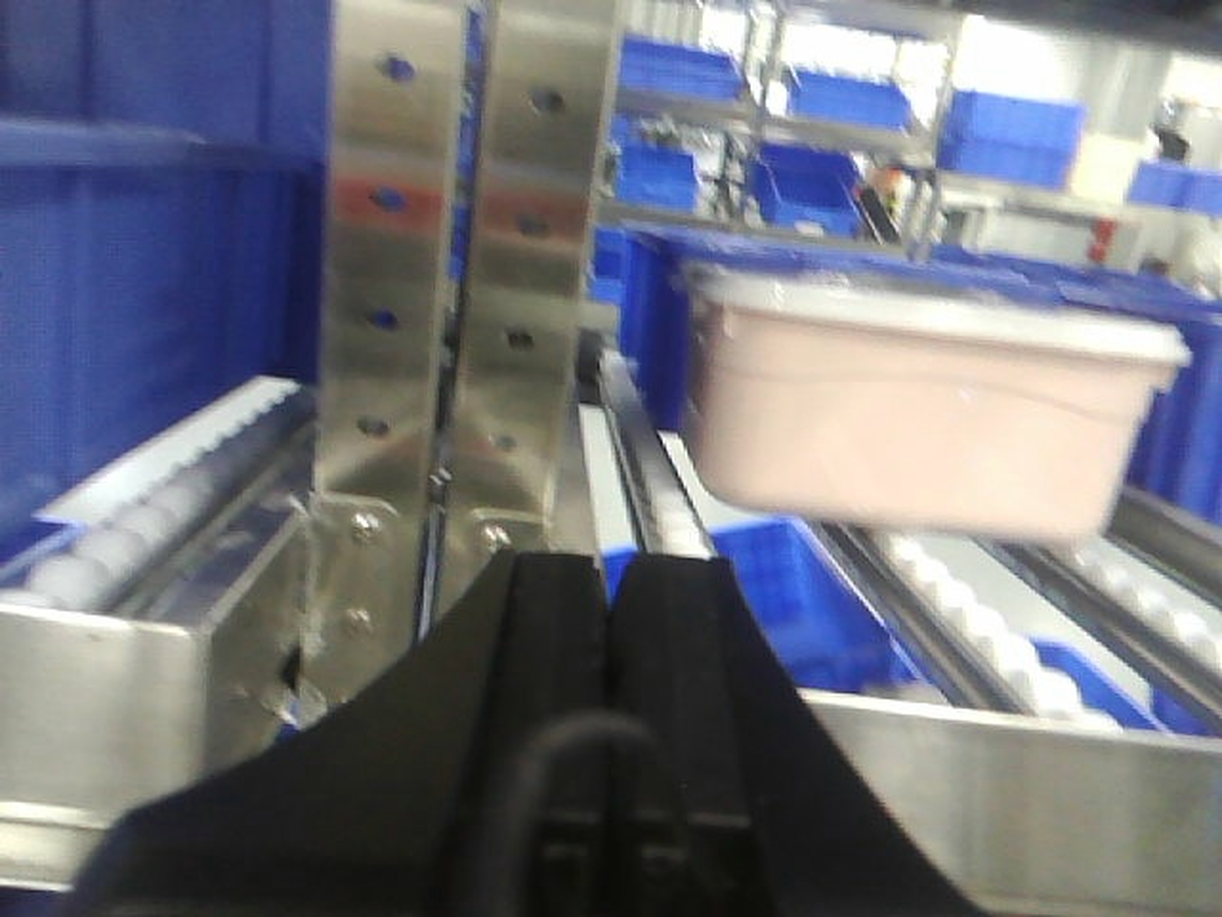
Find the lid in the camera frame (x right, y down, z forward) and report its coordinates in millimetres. [162, -68, 556]
